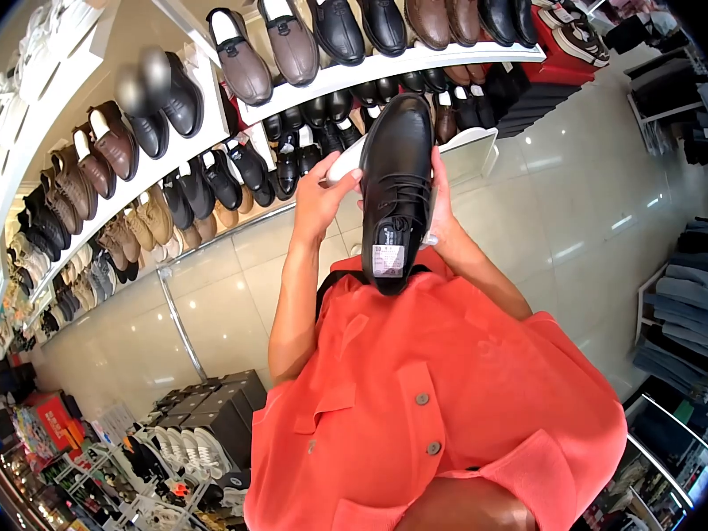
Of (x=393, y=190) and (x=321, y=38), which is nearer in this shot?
(x=393, y=190)

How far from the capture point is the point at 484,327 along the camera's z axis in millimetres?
275

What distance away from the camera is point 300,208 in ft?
1.185

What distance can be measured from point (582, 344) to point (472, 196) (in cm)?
129.5

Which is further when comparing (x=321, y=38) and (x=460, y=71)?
(x=460, y=71)

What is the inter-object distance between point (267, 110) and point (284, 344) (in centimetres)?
50.9

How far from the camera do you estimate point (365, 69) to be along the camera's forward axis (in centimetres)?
51.6

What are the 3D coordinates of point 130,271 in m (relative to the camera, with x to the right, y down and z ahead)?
(-1.289, 0.025, 1.177)

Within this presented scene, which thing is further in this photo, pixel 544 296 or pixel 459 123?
pixel 544 296

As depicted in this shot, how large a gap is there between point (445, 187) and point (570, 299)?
1.619m

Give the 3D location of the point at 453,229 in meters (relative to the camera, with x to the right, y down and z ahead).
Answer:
(0.146, -0.053, 0.378)

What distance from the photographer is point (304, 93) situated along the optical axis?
0.522 metres

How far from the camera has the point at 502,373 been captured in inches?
8.16

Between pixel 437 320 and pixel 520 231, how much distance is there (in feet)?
4.536

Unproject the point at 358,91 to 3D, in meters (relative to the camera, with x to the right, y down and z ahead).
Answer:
(0.023, -0.672, 0.895)

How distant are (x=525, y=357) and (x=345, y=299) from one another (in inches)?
10.86

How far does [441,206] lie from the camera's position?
366 millimetres

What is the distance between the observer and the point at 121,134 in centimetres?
47.5

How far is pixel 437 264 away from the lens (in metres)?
0.477

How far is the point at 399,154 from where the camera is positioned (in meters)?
0.334

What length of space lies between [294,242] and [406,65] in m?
0.525

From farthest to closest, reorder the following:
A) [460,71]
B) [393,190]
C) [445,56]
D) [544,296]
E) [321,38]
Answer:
[544,296] > [460,71] > [445,56] > [321,38] > [393,190]

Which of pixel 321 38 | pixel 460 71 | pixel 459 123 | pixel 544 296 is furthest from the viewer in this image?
pixel 544 296
